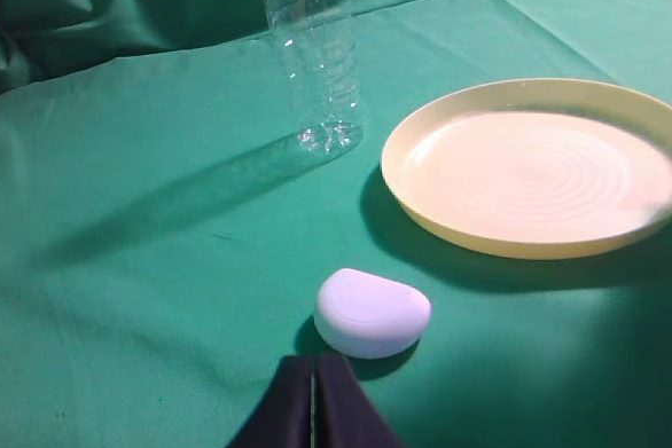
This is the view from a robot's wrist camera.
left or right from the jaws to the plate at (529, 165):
right
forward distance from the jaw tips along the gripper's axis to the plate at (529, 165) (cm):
26
